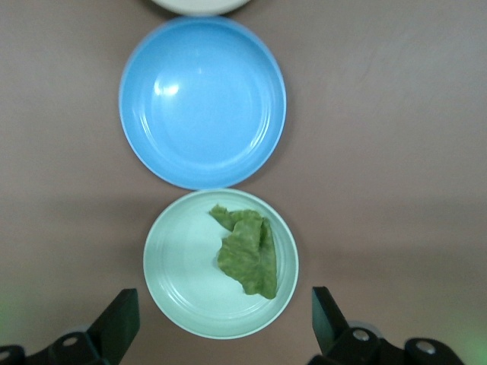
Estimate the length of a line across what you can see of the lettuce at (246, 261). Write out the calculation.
Actual span ~ 12.0 cm
Endpoints: (239, 209), (252, 294)
Span in pixels = sqrt((252 - 239)**2 + (294 - 209)**2) = 86 px
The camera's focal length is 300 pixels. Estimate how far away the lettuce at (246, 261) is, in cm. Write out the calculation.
Depth = focal length * actual span / span in pixels = 300 * 12.0 / 86 = 41.9 cm
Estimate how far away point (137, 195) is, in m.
0.398
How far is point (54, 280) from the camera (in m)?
0.428
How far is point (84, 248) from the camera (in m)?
0.415
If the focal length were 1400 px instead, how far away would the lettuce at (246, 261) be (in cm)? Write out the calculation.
Depth = focal length * actual span / span in pixels = 1400 * 12.0 / 86 = 195.3 cm
